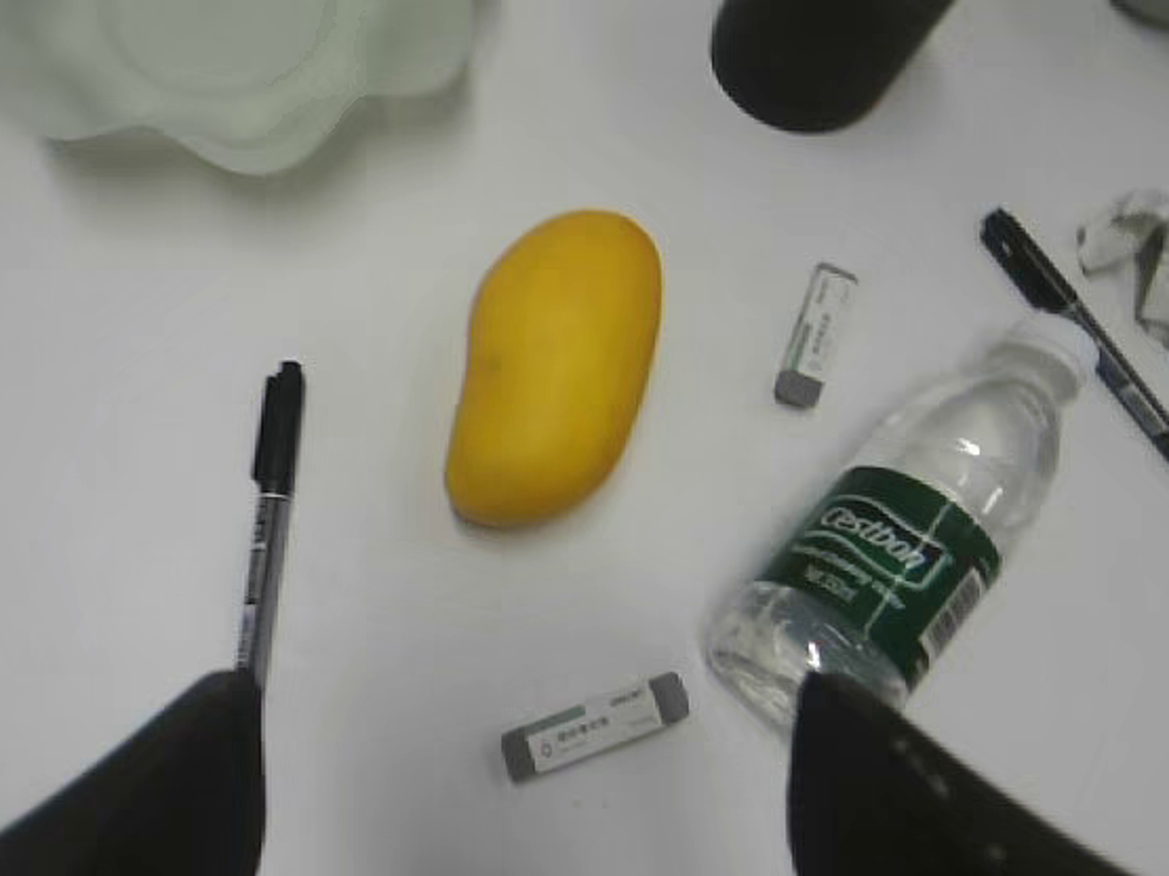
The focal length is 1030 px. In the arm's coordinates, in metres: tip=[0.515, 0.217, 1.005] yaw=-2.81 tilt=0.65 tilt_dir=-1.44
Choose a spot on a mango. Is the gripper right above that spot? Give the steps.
Mango: pixel (565, 325)
Going straight down, the gripper lands at: (414, 757)
Gap right in the image ≈ 0.039 m
Gap up in the image ≈ 0.127 m
Image right, in the arm's axes = (cos(yaw), sin(yaw)) = (cos(-2.81), sin(-2.81)) = (-0.946, -0.326)
Image up, in the arm's axes = (-sin(yaw), cos(yaw)) = (0.326, -0.946)
Move = gap right * image right + gap up * image up = 0.039 * (-0.946, -0.326) + 0.127 * (0.326, -0.946) = (0.005, -0.133) m
Target = tip + move = (0.515, 0.217) + (0.005, -0.133) = (0.520, 0.084) m
Length of the move = sqrt(0.005^2 + (-0.133)^2) = 0.133 m
Lined up (within 0.02 m)? 0.133 >= 0.02, so no
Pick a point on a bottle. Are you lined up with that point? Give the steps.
Bottle: pixel (883, 573)
Going straight down, the gripper lands at: (414, 757)
Gap right in the image ≈ 0.131 m
Gap up in the image ≈ 0.052 m
Image right, in the arm's axes = (cos(yaw), sin(yaw)) = (cos(-2.81), sin(-2.81)) = (-0.946, -0.326)
Image up, in the arm's axes = (-sin(yaw), cos(yaw)) = (0.326, -0.946)
Move = gap right * image right + gap up * image up = 0.131 * (-0.946, -0.326) + 0.052 * (0.326, -0.946) = (-0.107, -0.092) m
Target = tip + move = (0.515, 0.217) + (-0.107, -0.092) = (0.408, 0.125) m
Length of the move = sqrt((-0.107)^2 + (-0.092)^2) = 0.141 m
Lined up (within 0.02 m)? 0.141 >= 0.02, so no
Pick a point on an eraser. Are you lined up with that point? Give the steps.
Eraser: pixel (607, 721)
Going straight down, the gripper lands at: (414, 757)
Gap right in the image ≈ 0.063 m
Gap up in the image ≈ 0.011 m
Image right, in the arm's axes = (cos(yaw), sin(yaw)) = (cos(-2.81), sin(-2.81)) = (-0.946, -0.326)
Image up, in the arm's axes = (-sin(yaw), cos(yaw)) = (0.326, -0.946)
Move = gap right * image right + gap up * image up = 0.063 * (-0.946, -0.326) + 0.011 * (0.326, -0.946) = (-0.056, -0.031) m
Target = tip + move = (0.515, 0.217) + (-0.056, -0.031) = (0.459, 0.186) m
Length of the move = sqrt((-0.056)^2 + (-0.031)^2) = 0.064 m
Lined up (within 0.02 m)? 0.064 >= 0.02, so no
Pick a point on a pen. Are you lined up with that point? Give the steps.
Pen: pixel (1045, 289)
Going straight down, the gripper lands at: (414, 757)
Gap right in the image ≈ 0.238 m
Gap up in the image ≈ 0.177 m
Image right, in the arm's axes = (cos(yaw), sin(yaw)) = (cos(-2.81), sin(-2.81)) = (-0.946, -0.326)
Image up, in the arm's axes = (-sin(yaw), cos(yaw)) = (0.326, -0.946)
Move = gap right * image right + gap up * image up = 0.238 * (-0.946, -0.326) + 0.177 * (0.326, -0.946) = (-0.167, -0.245) m
Target = tip + move = (0.515, 0.217) + (-0.167, -0.245) = (0.348, -0.028) m
Length of the move = sqrt((-0.167)^2 + (-0.245)^2) = 0.297 m
Lined up (within 0.02 m)? 0.297 >= 0.02, so no
